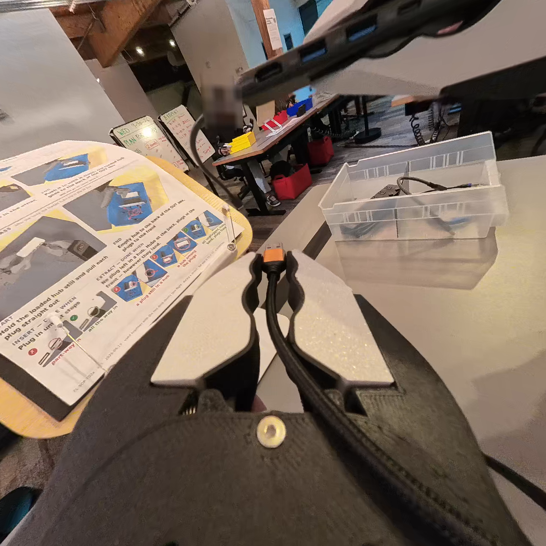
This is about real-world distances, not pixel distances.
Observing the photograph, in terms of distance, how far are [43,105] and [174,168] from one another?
14.650 ft

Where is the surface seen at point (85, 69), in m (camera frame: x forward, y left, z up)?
(3.339, 2.734, 2.962)

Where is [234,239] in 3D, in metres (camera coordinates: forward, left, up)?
(0.339, 0.057, 0.049)

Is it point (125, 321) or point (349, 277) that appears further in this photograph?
point (349, 277)

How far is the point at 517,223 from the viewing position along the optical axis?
38.7cm

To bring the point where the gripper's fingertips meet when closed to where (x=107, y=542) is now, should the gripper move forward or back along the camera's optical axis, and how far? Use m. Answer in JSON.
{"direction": "back", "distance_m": 0.106}

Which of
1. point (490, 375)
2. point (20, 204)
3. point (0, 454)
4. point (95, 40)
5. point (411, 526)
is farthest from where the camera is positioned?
point (95, 40)

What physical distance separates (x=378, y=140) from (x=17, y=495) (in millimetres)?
4557

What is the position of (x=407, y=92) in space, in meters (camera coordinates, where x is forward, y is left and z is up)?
(0.114, -0.067, 0.090)

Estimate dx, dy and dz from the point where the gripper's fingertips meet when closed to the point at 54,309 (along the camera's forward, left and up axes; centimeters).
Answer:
(9.8, 22.9, -4.9)

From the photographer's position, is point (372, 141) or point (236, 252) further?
point (372, 141)

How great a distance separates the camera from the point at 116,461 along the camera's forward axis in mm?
45

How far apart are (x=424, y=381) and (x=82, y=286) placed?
321 millimetres

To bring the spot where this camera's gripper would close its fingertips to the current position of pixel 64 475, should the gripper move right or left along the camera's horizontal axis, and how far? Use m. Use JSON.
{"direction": "left", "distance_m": 0.042}

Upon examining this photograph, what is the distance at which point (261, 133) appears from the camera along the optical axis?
9.177ft

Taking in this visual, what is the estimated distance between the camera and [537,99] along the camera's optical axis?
1.780 metres

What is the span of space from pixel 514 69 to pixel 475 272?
33.4 cm

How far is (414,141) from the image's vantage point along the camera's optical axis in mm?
2708

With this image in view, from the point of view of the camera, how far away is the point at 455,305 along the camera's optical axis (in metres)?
0.324

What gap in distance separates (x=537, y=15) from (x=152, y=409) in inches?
7.61

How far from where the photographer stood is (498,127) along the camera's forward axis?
1901 mm

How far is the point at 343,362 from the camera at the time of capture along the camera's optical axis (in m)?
0.067

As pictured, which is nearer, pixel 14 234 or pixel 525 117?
pixel 14 234

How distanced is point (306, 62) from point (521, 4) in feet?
0.275

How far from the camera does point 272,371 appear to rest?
0.355m

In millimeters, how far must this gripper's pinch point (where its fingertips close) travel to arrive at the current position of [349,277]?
328

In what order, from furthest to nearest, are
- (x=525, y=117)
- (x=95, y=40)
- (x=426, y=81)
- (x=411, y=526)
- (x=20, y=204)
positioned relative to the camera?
(x=95, y=40) > (x=525, y=117) > (x=20, y=204) > (x=426, y=81) > (x=411, y=526)
